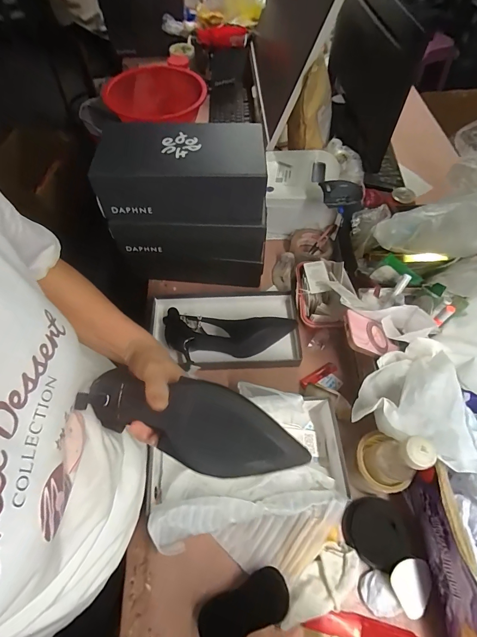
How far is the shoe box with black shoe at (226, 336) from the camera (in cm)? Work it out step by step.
Opposite edges: (151, 332), (297, 327)
Actual size parallel to the image plane ~ 30.7 cm
Size in pixels = sqrt((297 - 151)**2 + (332 - 327)**2) = 146 px
Focal length ~ 340 px
Distance = focal length * actual size / size in pixels = 340 * 30.7 / 146 = 71.5 cm
